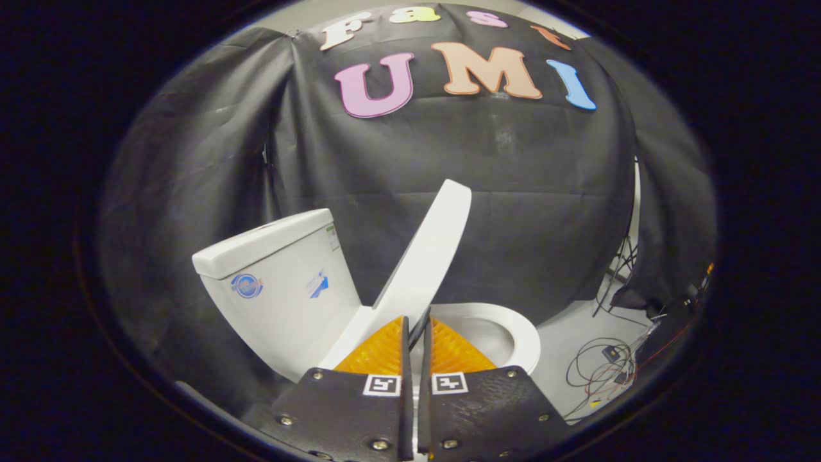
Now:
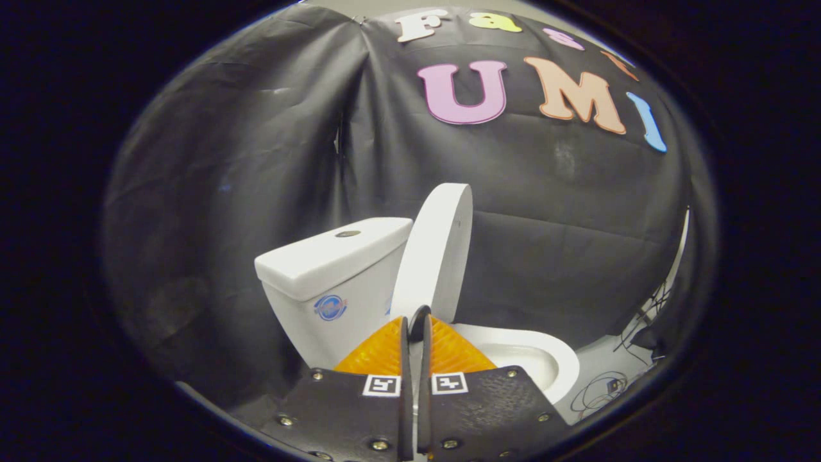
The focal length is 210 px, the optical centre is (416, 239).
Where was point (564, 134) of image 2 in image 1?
[472, 108]
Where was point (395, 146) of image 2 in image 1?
[316, 147]
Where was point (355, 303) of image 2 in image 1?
[272, 283]
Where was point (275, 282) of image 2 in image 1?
[204, 269]
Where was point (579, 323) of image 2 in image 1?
[534, 291]
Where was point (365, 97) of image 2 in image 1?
[288, 106]
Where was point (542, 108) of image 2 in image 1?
[447, 87]
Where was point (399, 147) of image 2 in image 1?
[320, 147]
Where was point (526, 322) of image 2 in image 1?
[477, 297]
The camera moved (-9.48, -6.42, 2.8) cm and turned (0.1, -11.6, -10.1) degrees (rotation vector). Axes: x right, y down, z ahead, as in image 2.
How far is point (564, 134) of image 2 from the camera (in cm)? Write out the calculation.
Same point in image 1: (472, 108)
Lens distortion: too large to triangulate
Estimated depth: about 48.2 cm
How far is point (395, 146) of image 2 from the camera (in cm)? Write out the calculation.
Same point in image 1: (316, 147)
Lens distortion: too large to triangulate
Estimated depth: about 75.9 cm
